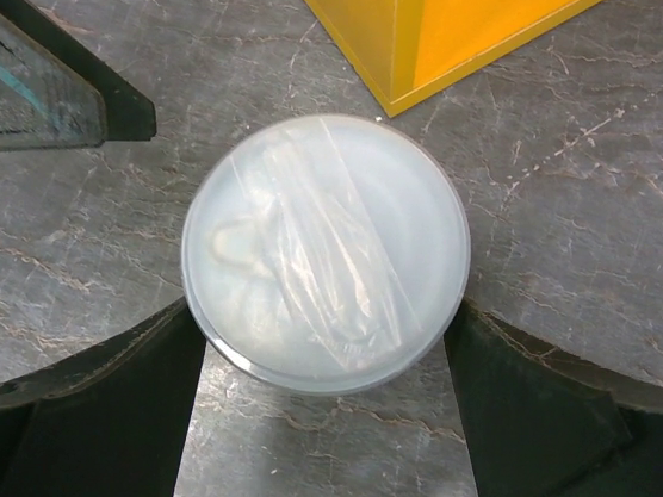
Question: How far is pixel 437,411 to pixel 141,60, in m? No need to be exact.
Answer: That's roughly 0.23 meters.

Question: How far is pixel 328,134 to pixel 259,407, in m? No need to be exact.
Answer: That's roughly 0.12 meters.

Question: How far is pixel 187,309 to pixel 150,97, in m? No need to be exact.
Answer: That's roughly 0.16 meters.

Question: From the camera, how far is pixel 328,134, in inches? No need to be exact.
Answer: Approximately 5 inches.

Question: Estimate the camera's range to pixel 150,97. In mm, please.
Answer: The depth is 239 millimeters.

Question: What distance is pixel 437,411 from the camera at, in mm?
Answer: The camera is 184 millimeters from pixel 437,411.

